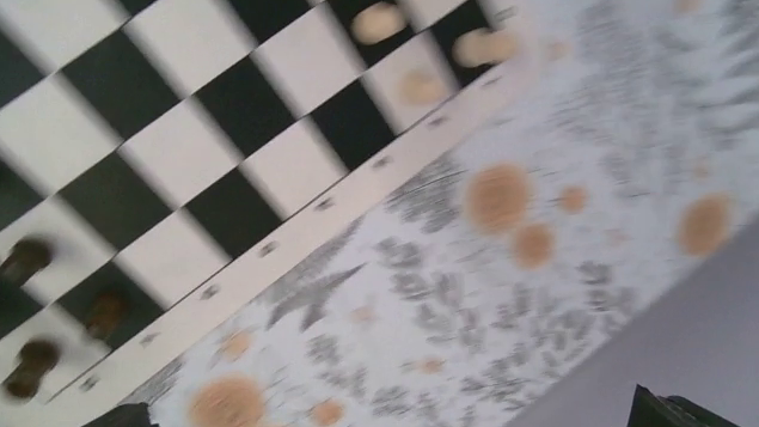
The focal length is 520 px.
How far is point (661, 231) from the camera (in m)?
0.354
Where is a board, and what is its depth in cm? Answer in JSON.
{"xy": [175, 108], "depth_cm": 23.0}
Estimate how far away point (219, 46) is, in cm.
22.8
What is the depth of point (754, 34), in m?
0.327
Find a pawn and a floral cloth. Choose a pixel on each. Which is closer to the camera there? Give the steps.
Pawn: pixel (38, 353), depth ≈ 24.3 cm
Floral cloth: pixel (721, 74), depth ≈ 32.8 cm
Compare the depths: 24.3 < 32.8
Answer: pawn
